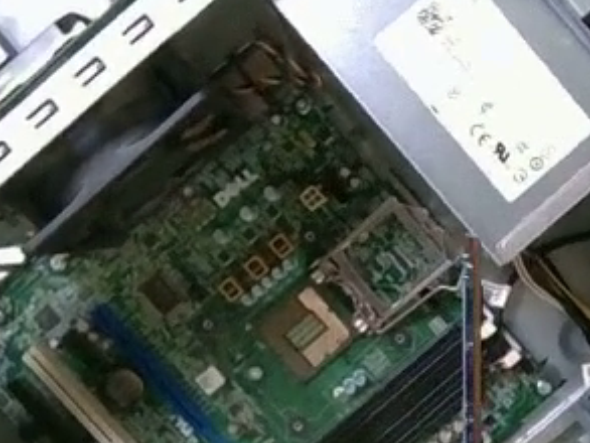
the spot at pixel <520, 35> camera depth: 29.0 centimeters
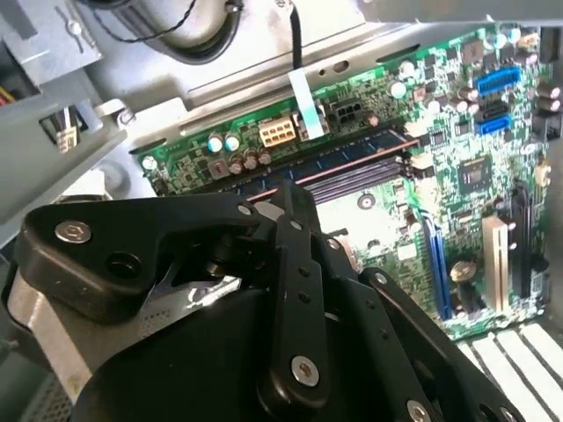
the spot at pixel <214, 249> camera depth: 10.6 centimeters
